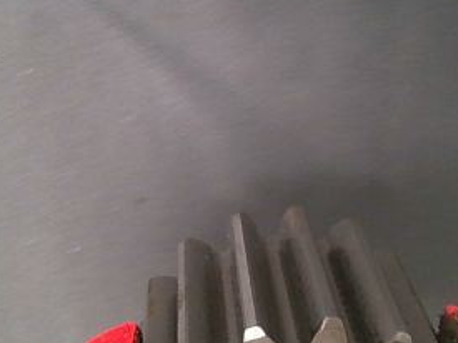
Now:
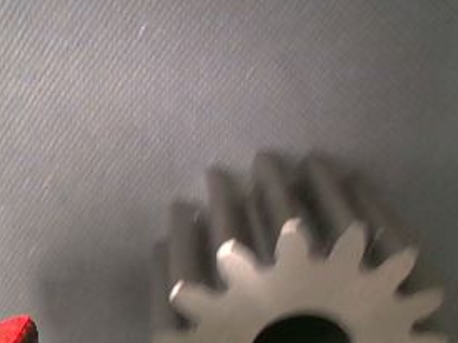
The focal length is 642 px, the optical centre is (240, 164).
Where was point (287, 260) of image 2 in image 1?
moved
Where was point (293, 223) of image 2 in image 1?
moved
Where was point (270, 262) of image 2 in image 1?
moved
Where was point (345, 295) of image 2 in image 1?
moved
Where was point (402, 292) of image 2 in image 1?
on the gripper
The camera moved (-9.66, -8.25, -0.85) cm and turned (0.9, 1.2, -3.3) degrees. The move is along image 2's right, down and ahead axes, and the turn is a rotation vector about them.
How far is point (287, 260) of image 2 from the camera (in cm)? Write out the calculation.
In image 1: it moved, so can't triangulate
Depth by eye ≈ 7.8 cm
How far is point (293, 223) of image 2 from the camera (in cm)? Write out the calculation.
In image 1: it moved, so can't triangulate
Depth by eye ≈ 7.8 cm
